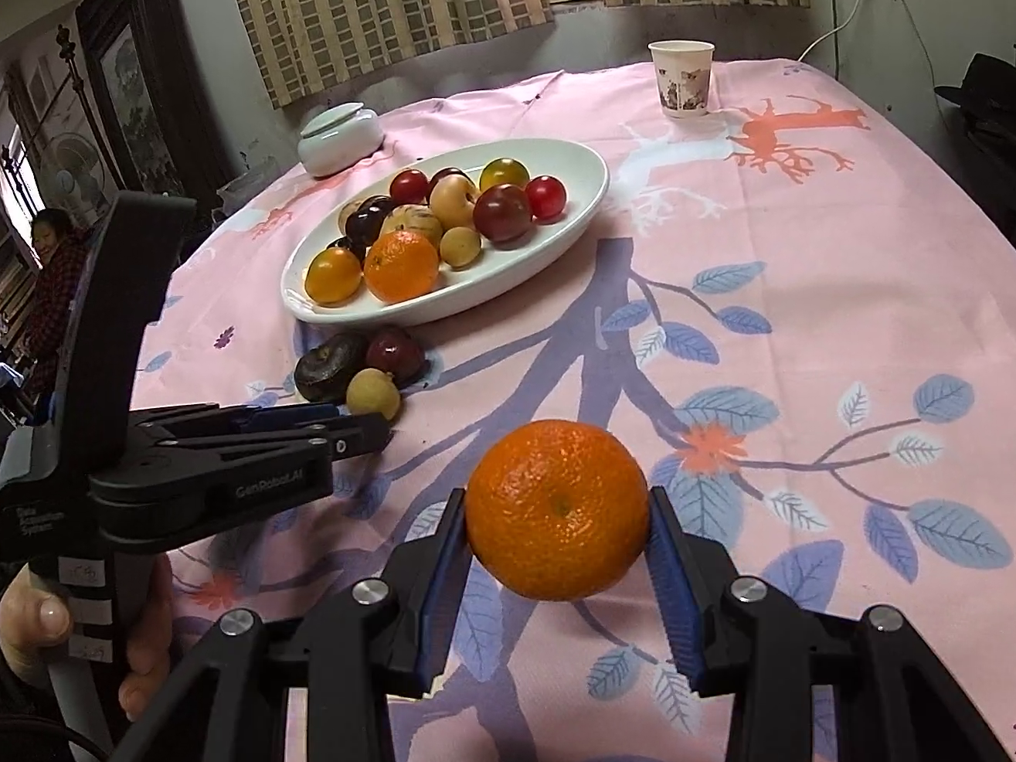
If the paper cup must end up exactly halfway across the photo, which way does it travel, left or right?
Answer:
left
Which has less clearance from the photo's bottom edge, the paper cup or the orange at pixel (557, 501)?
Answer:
the orange
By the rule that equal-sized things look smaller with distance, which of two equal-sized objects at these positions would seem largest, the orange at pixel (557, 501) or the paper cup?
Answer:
the orange
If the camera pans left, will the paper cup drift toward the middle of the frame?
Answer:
no
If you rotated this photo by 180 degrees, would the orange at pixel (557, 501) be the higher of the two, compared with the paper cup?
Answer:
yes
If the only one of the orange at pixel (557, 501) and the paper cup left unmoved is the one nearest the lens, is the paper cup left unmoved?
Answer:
no
